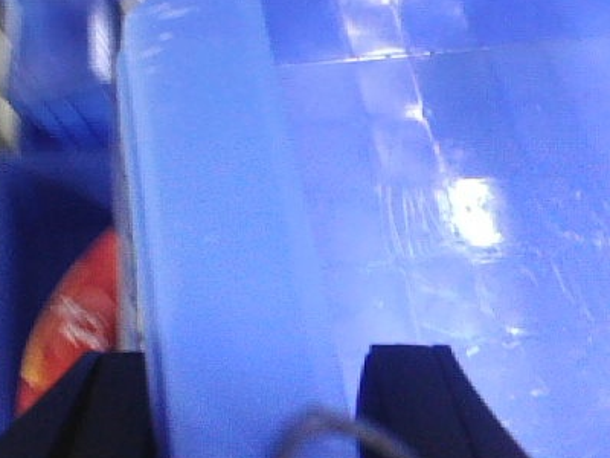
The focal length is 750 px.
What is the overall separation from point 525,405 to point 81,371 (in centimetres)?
21.2

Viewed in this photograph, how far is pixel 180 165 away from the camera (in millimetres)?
123

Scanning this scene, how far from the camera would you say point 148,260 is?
0.113m

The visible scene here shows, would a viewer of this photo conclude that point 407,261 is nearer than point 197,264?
No

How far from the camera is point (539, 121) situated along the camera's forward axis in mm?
326

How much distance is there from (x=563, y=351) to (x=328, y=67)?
144mm

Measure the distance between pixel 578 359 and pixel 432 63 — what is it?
132mm

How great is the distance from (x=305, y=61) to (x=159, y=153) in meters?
0.202

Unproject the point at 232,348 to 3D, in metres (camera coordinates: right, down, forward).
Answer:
(-0.010, 0.017, 0.107)

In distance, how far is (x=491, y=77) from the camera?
329 mm

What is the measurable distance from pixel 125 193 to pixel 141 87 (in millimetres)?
19

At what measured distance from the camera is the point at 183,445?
97 millimetres

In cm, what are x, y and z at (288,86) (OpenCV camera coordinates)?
(-0.7, -6.0, 31.1)

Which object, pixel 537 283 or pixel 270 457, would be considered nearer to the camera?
pixel 270 457

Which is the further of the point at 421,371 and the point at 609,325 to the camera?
the point at 609,325

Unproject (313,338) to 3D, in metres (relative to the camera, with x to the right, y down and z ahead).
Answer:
(0.001, 0.016, 0.109)

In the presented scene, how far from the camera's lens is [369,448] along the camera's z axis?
0.095 m

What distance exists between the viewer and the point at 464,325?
0.938 feet

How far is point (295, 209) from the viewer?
120 mm

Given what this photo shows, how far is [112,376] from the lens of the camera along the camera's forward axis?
104 millimetres
